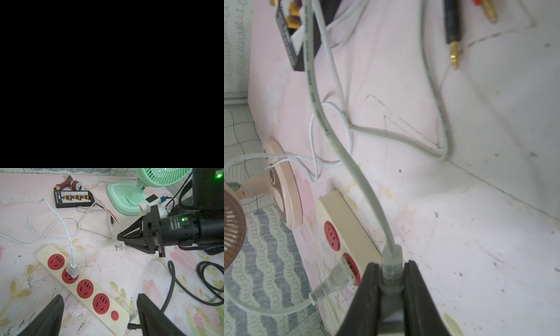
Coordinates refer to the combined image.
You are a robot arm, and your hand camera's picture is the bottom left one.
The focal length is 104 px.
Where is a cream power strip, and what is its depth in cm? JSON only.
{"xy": [116, 323], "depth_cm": 21.2}
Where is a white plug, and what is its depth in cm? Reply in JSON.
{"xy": [72, 271], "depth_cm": 21.8}
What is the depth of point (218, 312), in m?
0.306
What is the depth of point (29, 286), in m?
0.235
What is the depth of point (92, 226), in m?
0.361
